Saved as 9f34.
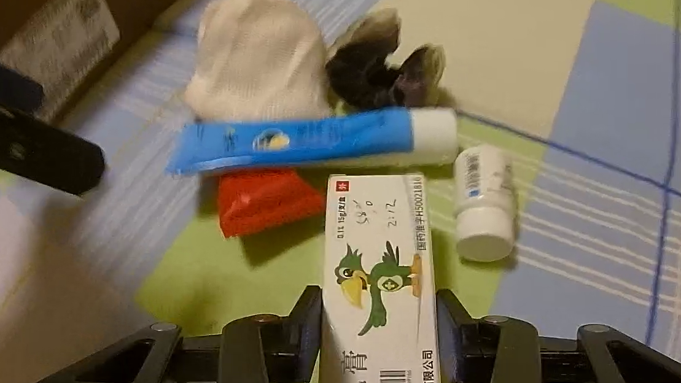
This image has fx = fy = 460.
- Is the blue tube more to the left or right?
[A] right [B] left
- [B] left
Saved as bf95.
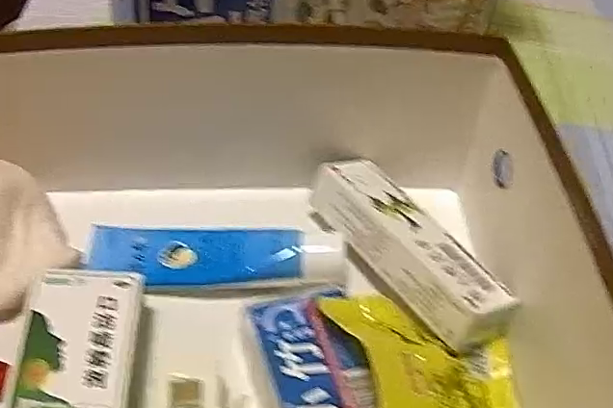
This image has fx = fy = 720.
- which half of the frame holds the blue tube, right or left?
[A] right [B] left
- [B] left
